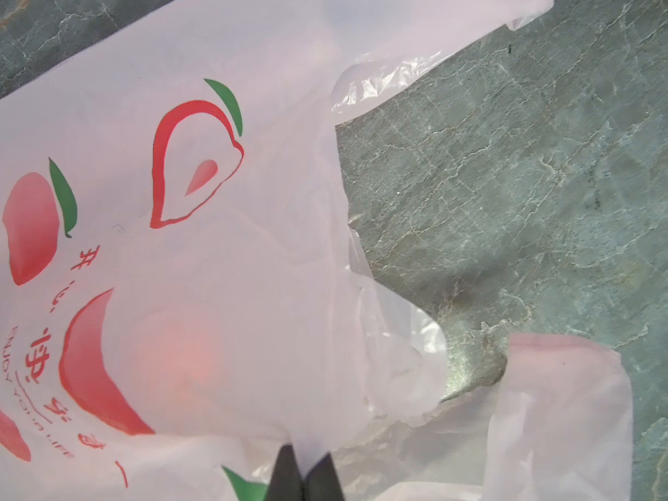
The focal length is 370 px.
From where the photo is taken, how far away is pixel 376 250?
0.26 metres

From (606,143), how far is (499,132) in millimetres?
72

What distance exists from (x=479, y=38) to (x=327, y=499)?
279mm

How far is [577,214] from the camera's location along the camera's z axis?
27.4cm

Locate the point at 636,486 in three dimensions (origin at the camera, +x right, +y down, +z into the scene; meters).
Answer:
(0.210, 0.156, 0.284)

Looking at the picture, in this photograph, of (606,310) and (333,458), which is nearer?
(333,458)

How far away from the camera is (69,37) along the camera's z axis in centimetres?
23.9

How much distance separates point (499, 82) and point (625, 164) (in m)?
0.10

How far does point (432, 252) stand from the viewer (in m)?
0.27

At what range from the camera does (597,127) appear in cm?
27.3

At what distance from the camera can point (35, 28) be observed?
23.7 cm

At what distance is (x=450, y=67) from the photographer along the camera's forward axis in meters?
0.26

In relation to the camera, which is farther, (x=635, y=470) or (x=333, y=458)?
(x=635, y=470)

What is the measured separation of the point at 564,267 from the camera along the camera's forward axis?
274mm

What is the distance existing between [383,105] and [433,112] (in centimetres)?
3.4

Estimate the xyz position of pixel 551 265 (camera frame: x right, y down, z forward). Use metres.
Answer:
(0.147, 0.010, 0.273)

